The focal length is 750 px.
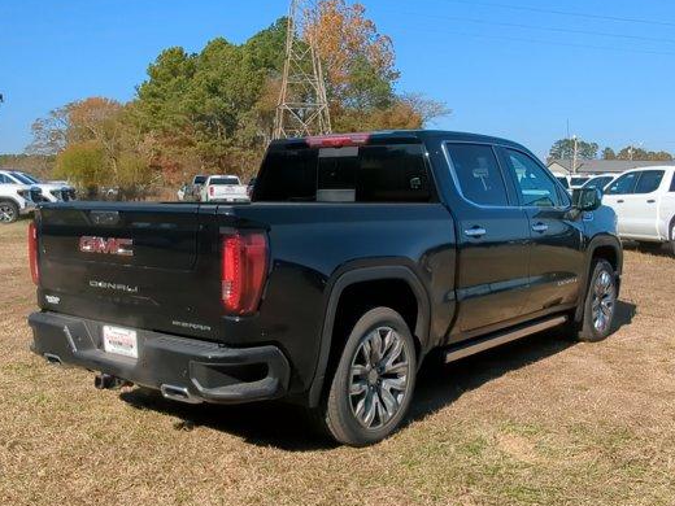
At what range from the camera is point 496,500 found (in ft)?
11.7

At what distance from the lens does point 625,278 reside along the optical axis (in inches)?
453

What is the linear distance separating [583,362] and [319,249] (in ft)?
11.0

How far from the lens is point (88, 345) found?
4.09 m

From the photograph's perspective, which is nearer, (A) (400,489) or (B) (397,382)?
(A) (400,489)

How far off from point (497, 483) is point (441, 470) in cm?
30

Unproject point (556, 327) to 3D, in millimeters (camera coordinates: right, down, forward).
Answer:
(2046, 699, 7016)

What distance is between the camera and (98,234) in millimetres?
4011

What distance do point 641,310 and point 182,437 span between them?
20.7ft

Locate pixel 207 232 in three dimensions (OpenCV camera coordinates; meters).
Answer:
(-0.62, -0.10, 3.55)

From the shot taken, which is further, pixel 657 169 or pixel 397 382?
pixel 657 169

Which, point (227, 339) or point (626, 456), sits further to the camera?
point (626, 456)

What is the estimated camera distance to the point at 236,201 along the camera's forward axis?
3.84 m

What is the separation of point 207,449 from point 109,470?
546mm

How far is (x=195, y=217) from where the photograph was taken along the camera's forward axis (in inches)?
141

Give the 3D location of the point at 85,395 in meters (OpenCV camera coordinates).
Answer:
(-1.72, 0.96, 5.02)

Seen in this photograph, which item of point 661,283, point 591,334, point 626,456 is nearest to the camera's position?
point 626,456

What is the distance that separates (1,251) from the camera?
14392mm

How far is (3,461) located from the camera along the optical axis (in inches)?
153

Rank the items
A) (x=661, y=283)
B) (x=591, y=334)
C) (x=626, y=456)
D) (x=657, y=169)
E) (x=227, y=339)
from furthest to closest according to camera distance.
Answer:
1. (x=657, y=169)
2. (x=661, y=283)
3. (x=591, y=334)
4. (x=626, y=456)
5. (x=227, y=339)

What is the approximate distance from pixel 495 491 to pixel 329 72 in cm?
4950

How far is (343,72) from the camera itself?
51727 millimetres

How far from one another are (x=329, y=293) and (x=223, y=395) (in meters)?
0.75
